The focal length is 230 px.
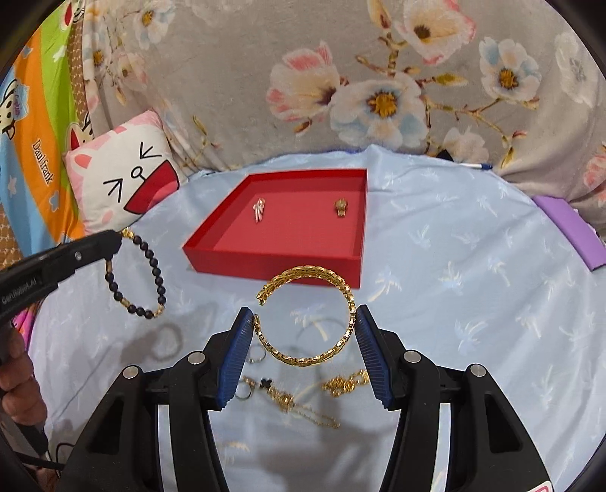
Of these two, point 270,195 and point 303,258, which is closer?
point 303,258

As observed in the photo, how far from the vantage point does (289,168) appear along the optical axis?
53.0 cm

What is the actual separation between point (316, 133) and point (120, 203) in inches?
21.37

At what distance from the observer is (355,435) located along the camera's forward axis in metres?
0.144

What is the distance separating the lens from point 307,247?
0.334 metres

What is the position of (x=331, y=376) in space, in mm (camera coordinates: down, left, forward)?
(110, -24, 191)

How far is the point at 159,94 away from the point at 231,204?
482 millimetres

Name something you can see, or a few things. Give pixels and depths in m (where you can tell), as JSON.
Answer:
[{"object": "cloth", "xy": [455, 284], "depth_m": 0.239}, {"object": "gold chain", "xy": [282, 399]}, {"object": "tray", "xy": [273, 263], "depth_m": 0.266}, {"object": "bead bracelet", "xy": [136, 278]}, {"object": "cuff", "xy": [307, 314], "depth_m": 0.249}, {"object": "cat pillow", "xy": [125, 182], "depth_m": 0.472}]

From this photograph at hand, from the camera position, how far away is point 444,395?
0.201 feet

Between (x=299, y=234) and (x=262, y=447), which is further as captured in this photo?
(x=299, y=234)

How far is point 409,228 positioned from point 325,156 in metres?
0.303

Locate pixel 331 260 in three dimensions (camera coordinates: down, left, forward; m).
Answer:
(0.006, -0.028, 0.242)

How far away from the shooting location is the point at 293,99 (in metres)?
0.448

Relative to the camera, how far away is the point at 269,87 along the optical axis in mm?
430

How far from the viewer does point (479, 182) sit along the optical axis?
13.98 inches

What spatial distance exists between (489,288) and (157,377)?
0.327 m

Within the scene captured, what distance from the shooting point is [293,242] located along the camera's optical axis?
13.69 inches

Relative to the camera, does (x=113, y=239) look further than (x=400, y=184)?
No
